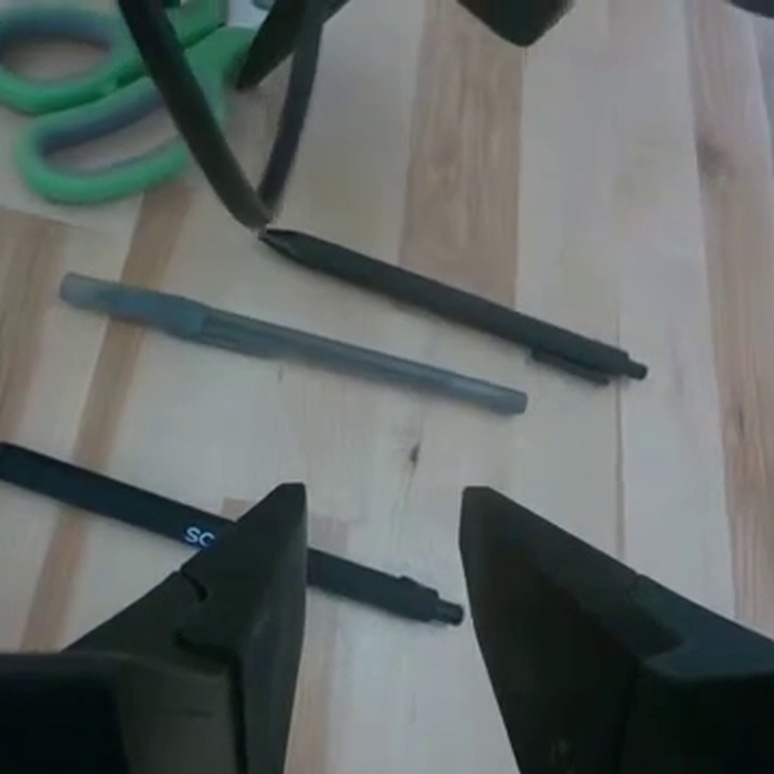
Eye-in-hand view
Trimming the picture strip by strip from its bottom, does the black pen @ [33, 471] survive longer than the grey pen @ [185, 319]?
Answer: no
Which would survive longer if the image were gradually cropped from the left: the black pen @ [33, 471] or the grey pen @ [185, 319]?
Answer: the grey pen
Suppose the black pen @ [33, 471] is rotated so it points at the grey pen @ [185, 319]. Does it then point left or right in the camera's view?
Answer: right
